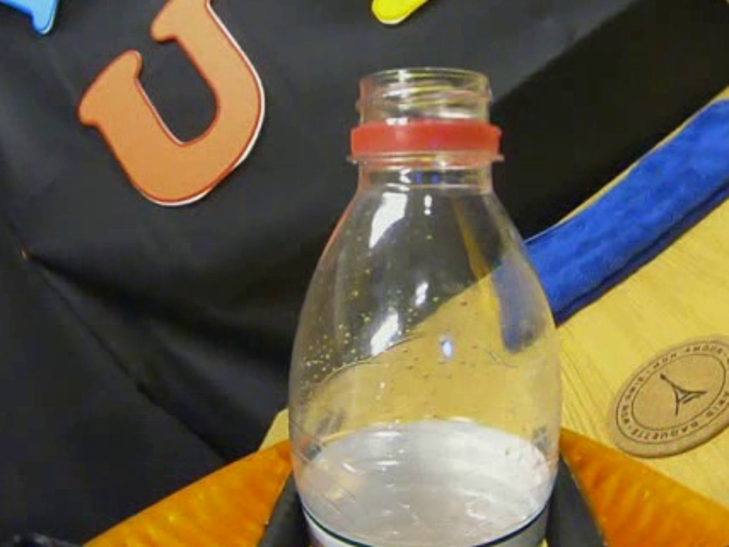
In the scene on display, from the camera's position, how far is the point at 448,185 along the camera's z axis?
0.097 m

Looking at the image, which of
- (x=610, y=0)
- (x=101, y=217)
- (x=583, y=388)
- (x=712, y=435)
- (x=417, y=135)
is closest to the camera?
(x=417, y=135)

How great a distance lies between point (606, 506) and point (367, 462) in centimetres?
5.0

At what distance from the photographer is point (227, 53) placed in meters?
0.637

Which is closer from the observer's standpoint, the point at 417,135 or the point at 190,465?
the point at 417,135

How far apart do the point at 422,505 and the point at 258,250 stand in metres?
0.623

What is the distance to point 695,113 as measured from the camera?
20.84 inches

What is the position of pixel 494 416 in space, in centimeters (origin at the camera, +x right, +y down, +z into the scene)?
(2.3, 3.0, 9.5)

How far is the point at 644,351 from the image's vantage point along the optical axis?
308 mm

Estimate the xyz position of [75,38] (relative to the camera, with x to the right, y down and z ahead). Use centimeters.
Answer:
(-47.5, -39.8, 70.6)

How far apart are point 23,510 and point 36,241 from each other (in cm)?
46.2

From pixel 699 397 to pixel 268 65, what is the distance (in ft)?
1.989

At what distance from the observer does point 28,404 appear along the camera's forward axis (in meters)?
0.654

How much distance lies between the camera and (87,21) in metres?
0.694

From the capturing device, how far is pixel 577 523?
92mm

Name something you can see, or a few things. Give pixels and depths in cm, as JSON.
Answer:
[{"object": "bottle", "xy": [425, 390], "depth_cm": 9.4}]

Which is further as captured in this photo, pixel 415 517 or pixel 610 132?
pixel 610 132

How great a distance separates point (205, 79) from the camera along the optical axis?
2.154 ft
